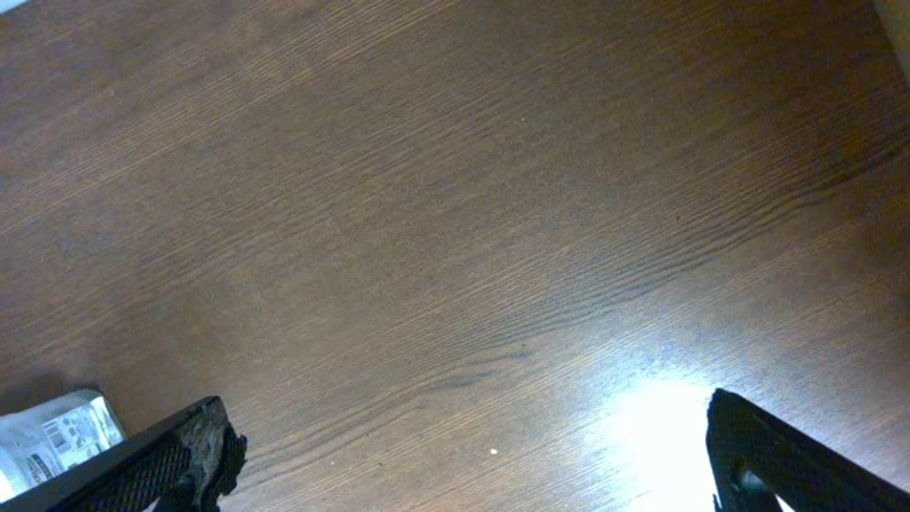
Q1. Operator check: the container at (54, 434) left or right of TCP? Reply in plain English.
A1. Left, I think.

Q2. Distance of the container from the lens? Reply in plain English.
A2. Depth: 0.303 m.

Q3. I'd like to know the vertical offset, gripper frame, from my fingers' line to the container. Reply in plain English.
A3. A correction of 0.164 m down.

